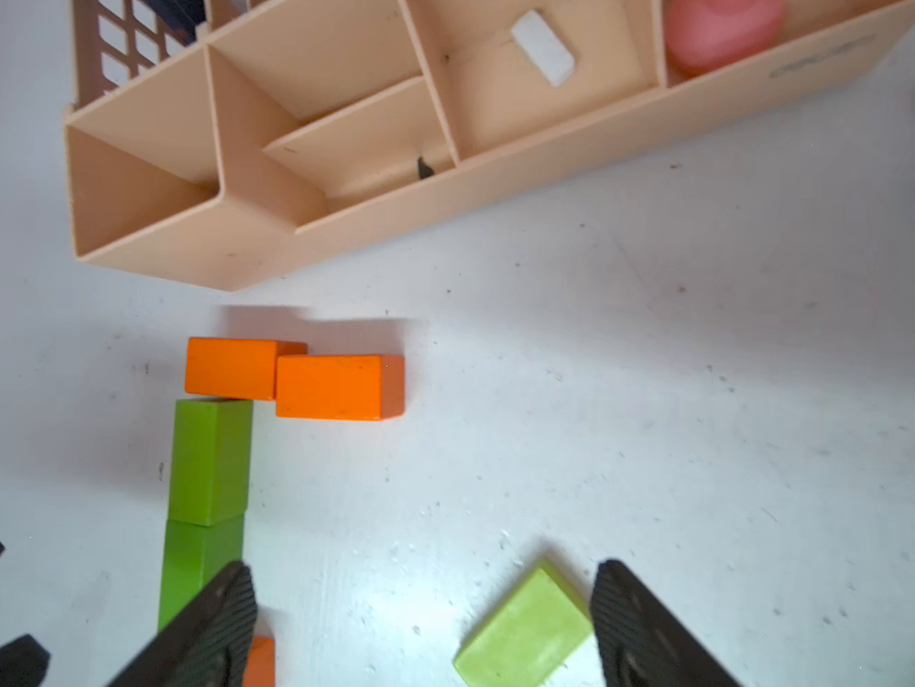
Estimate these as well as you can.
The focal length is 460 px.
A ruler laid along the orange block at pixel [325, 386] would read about 6.4 cm.
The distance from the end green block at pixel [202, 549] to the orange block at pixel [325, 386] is 10.8 cm.
